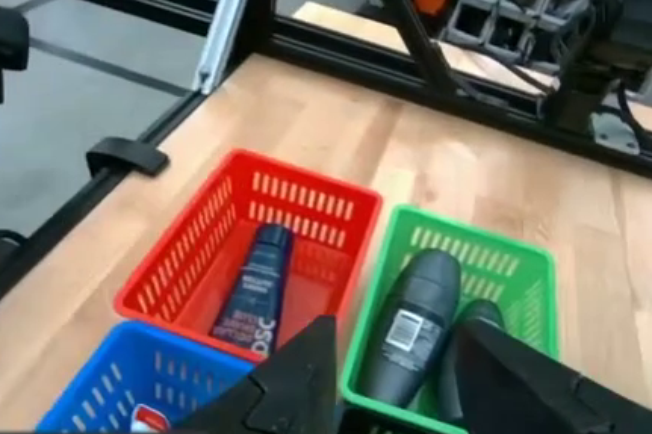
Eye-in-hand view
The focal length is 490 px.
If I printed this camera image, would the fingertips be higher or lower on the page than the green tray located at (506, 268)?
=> lower
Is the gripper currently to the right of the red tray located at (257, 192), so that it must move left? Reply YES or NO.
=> YES
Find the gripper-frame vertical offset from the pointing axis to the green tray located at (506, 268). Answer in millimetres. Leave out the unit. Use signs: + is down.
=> 77
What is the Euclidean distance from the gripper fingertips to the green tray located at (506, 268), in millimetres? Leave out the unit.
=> 253
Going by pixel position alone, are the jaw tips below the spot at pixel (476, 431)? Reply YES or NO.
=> NO
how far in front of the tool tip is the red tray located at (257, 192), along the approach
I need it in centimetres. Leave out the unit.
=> 25.3
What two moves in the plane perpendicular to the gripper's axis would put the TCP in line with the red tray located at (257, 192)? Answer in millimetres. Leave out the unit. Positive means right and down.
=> -76, 32
